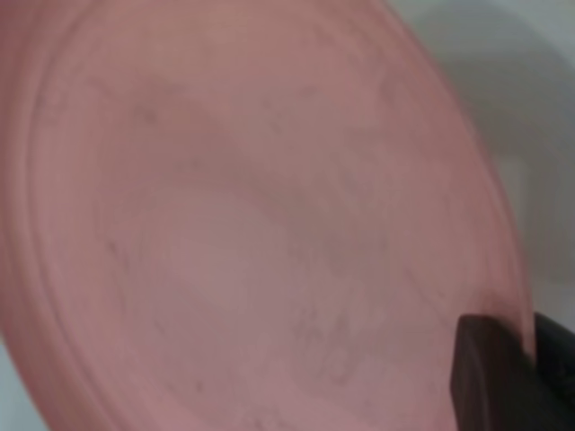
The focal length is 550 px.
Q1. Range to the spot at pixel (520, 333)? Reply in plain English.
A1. The distance from the camera to the spot at pixel (520, 333) comes out to 4.9 in.

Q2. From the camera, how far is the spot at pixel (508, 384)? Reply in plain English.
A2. The depth at the spot at pixel (508, 384) is 3.7 in.

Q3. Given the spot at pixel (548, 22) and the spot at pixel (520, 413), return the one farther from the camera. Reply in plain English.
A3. Of the spot at pixel (548, 22) and the spot at pixel (520, 413), the camera is farther from the spot at pixel (548, 22).

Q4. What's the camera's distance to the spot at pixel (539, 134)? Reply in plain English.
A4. From the lens, the spot at pixel (539, 134) is about 5.9 in away.

